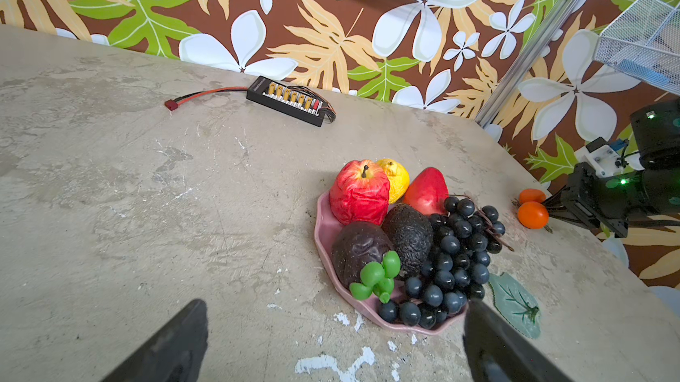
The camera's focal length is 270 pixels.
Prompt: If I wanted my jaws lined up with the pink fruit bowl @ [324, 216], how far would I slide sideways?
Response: Left: 14 mm

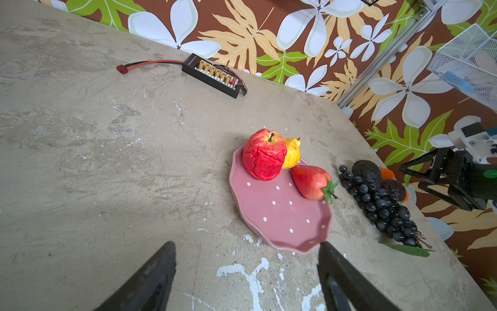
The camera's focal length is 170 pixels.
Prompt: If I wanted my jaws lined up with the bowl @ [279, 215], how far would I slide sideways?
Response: Right: 51 mm

